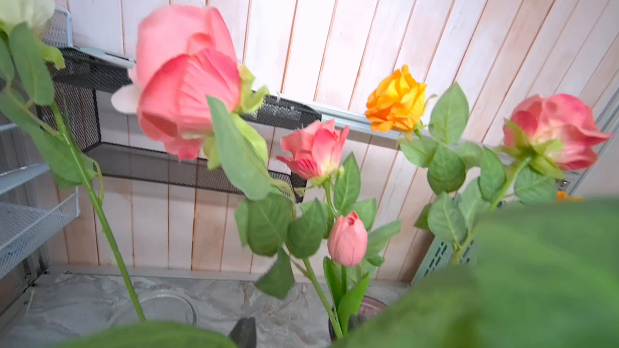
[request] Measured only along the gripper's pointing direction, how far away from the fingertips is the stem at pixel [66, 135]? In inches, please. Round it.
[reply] 5 inches
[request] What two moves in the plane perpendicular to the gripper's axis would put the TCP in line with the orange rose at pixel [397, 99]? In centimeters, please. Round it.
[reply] 10 centimeters to the right, then 5 centimeters up
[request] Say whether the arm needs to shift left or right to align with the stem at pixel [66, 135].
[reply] left
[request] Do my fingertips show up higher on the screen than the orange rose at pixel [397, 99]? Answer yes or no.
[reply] no
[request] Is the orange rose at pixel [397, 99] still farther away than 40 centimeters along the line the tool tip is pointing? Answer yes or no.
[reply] no
